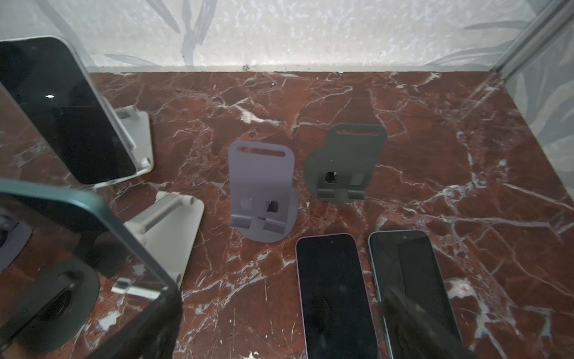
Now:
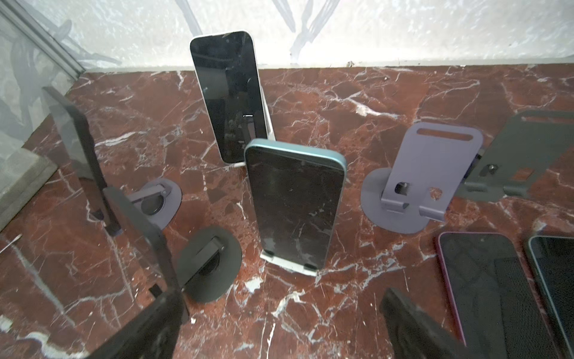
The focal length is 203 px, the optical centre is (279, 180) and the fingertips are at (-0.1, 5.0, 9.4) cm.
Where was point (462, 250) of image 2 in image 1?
[313, 254]
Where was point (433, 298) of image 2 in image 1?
[288, 303]
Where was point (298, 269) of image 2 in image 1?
[156, 296]
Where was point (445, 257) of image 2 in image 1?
[299, 262]
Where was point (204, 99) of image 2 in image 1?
[26, 115]
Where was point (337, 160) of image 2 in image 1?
[80, 203]
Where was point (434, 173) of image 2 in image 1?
[266, 187]
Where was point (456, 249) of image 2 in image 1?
[309, 254]
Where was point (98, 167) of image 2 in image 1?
out of view
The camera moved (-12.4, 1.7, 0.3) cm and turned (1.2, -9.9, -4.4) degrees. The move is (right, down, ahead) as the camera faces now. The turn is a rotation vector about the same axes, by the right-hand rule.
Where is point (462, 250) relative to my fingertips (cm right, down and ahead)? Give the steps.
Match in image 1: (313, 254)
Lens distortion: small
Corrected for the turn = (313, 254) rotated by (-1.2, 9.9, 4.4) degrees = (345, 266)
Disparity in x = 345 − 462 = -117 px
Pixels from centre = 345 − 279 = 66 px
Depth = (focal length × move right − pixels from centre × move ahead) ÷ disparity = (203 × (-12.4) − 66 × 0.3) ÷ (-117) = (-2517.2 − 19.8) ÷ (-117) = -2537 ÷ (-117) = 21.7 cm
Right of the camera ≈ 19.6 cm
Down from the camera ≈ 7.0 cm
Offset = (right, down, depth) − fingertips = (19.6, 7.0, 21.7) − (-0.1, 5.0, 9.4) = (19.7, 2.0, 12.3) cm
Is that point where the fingertips would close? no
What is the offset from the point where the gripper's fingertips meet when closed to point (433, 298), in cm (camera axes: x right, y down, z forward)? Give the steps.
Match in image 1: (288, 303)
Lens distortion: small
Corrected for the turn = (288, 303) rotated by (-1.2, 9.9, 4.4) degrees = (314, 313)
Disparity in x = 314 − 433 = -119 px
Pixels from centre = 314 − 279 = 35 px
Depth = (focal length × move right − pixels from centre × move ahead) ÷ disparity = (203 × (-12.4) − 35 × 0.3) ÷ (-119) = (-2517.2 − 10.5) ÷ (-119) = -2527.7 ÷ (-119) = 21.2 cm
Right of the camera ≈ 16.1 cm
Down from the camera ≈ 11.4 cm
Offset = (right, down, depth) − fingertips = (16.1, 11.4, 21.2) − (-0.1, 5.0, 9.4) = (16.2, 6.4, 11.8) cm
Is that point where the fingertips would close? no
